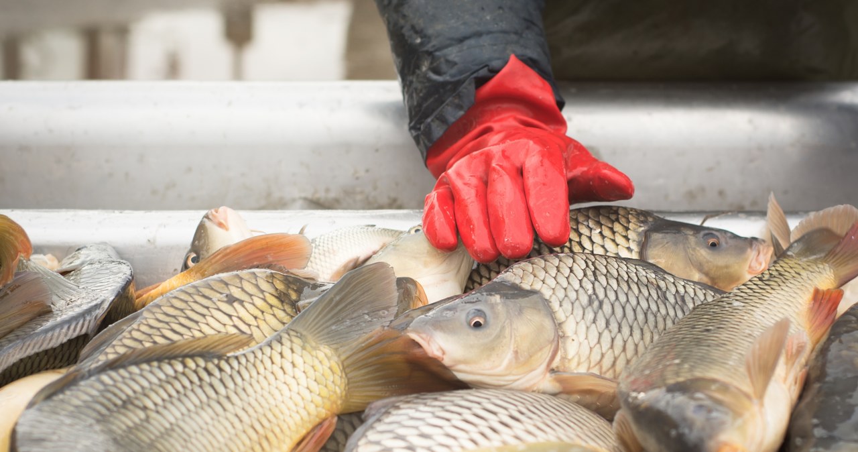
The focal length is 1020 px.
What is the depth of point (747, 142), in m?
1.154
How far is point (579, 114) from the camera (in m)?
1.169
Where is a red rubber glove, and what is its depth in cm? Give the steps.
Location: (512, 171)
Edge pixels: (444, 248), (560, 114)
Span in pixels = sqrt((560 - 444)^2 + (248 - 114)^2) = 177 px
True span ≈ 13.9 cm
Distance from the camera = focal length * true span / span in pixels = 1020 * 13.9 / 177 = 80.1 cm
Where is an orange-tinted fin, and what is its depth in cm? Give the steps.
Location: (238, 261)
Edge pixels: (138, 292), (308, 240)
Span in pixels = sqrt((308 - 138)^2 + (292 - 240)^2) = 178 px
True span ≈ 12.8 cm
Distance from the camera = focal length * true span / span in pixels = 1020 * 12.8 / 178 = 73.3 cm
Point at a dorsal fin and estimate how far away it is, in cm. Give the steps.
Location: (152, 354)
Edge pixels: (30, 400), (251, 337)
Span in pixels = sqrt((251 - 30)^2 + (400 - 337)^2) = 230 px
True span ≈ 12.9 cm
Distance from the camera = focal length * true span / span in pixels = 1020 * 12.9 / 230 = 57.2 cm
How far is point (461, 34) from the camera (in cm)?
101.1
